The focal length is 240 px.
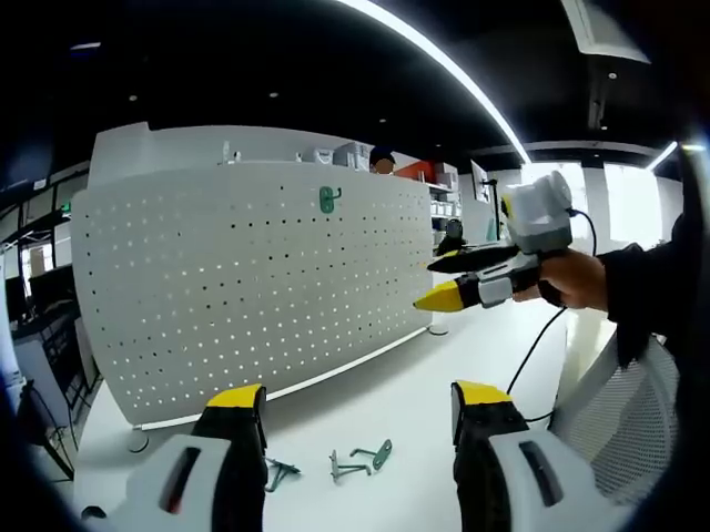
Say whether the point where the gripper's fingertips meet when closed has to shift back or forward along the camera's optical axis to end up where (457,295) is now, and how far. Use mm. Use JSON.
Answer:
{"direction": "forward", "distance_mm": 82}

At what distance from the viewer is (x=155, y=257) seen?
0.725 ft

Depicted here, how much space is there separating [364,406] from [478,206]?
17.560 ft

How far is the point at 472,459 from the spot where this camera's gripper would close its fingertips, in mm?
83

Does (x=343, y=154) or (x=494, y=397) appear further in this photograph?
(x=343, y=154)

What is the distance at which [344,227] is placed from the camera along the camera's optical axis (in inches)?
15.68

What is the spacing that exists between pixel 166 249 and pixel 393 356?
0.451 metres

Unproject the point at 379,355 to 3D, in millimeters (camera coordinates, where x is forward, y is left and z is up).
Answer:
(482, -49, -169)

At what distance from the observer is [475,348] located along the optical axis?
0.455m

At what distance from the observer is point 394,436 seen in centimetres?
25.6

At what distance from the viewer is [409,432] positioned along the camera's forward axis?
0.259 meters

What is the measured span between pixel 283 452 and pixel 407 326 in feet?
1.286

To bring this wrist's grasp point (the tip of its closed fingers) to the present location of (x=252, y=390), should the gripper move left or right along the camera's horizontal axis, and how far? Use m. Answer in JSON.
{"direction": "left", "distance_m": 0.049}

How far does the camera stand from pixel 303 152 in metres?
2.825

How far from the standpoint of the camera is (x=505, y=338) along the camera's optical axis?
467mm

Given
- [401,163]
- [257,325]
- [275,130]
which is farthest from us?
[401,163]

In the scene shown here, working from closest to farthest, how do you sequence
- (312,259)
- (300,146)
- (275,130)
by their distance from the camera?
(312,259) < (275,130) < (300,146)

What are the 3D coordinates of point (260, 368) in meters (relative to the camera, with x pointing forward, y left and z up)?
(0.328, 0.152, -0.146)

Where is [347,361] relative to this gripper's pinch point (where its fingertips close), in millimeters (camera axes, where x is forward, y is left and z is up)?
(311, 15, -116)

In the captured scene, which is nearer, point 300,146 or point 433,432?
point 433,432

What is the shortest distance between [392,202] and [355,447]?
436mm

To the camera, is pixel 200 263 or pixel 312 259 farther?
pixel 312 259

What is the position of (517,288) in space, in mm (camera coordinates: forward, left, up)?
(192, -158, -12)

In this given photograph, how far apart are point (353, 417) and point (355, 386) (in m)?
0.080

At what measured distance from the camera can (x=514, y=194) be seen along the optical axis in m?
0.174

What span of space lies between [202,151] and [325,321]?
2820 millimetres

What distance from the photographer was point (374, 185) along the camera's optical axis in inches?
16.88
